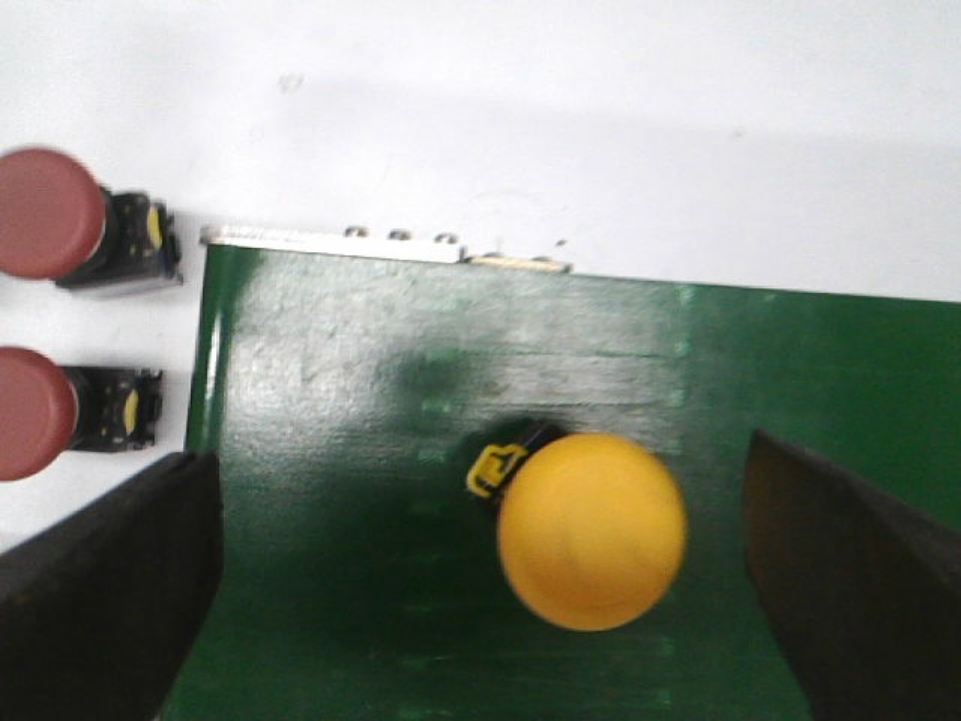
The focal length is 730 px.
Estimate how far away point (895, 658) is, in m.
0.07
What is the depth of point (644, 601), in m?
0.16
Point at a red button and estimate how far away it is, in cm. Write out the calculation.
Location: (51, 202)
Edges: (52, 150), (52, 278)
Size in pixels = 278 - 150 = 128 px
Actual size: about 3.6 cm
Distance from the camera = focal length * actual size / size in pixels = 730 * 3.6 / 128 = 20.5 cm
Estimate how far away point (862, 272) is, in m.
0.30
